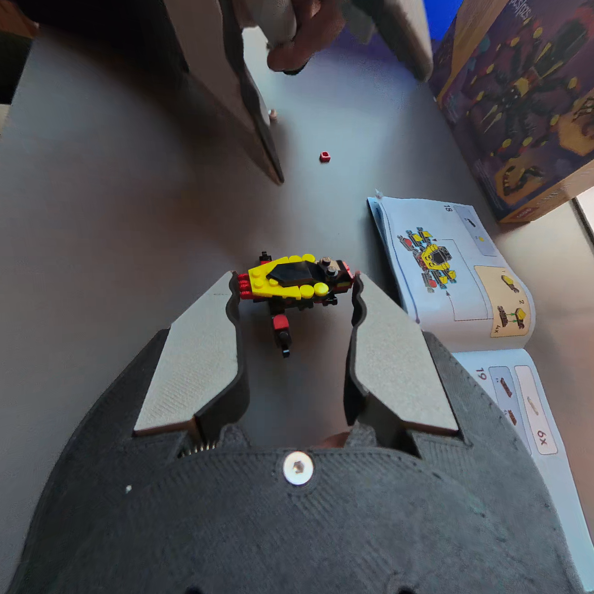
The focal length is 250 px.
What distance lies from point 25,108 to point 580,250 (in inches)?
18.50

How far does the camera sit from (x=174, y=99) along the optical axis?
205 mm

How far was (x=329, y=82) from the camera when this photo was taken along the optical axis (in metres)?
0.249

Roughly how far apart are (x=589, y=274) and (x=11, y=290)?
431 mm

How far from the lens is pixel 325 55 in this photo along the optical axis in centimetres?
26.3

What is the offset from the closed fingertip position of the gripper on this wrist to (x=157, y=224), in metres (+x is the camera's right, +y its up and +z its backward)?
(-0.093, 0.035, -0.014)

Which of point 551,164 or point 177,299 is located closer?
point 177,299

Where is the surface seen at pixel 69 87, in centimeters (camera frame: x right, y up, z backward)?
(-17.4, 16.0, -19.0)

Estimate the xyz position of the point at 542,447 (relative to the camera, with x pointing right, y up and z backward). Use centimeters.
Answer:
(15.8, -9.7, -16.0)

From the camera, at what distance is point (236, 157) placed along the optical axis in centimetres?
19.7

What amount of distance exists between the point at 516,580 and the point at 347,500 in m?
0.026

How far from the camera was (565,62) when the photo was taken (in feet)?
0.546

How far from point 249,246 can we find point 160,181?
0.080 meters

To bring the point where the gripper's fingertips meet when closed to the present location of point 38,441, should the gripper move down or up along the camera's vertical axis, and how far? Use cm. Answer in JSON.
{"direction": "down", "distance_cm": 8.3}

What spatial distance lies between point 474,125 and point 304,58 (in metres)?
0.172

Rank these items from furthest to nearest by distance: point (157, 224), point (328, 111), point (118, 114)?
1. point (328, 111)
2. point (118, 114)
3. point (157, 224)

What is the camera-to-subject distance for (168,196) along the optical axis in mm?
175

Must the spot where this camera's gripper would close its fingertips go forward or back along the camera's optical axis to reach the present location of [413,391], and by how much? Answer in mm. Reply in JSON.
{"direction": "back", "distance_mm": 83}

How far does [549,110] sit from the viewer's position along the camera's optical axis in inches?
6.98

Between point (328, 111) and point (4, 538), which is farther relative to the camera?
point (328, 111)

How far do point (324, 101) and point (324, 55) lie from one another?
0.071 meters

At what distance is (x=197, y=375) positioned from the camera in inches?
2.89

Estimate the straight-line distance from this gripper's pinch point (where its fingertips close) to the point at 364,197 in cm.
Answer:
10.5

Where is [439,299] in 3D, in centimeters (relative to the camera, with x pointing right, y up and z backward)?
(9.3, -0.2, -16.3)

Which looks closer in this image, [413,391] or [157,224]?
[413,391]

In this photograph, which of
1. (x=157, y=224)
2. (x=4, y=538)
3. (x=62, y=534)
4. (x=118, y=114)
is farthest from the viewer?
(x=118, y=114)

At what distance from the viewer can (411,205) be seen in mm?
205
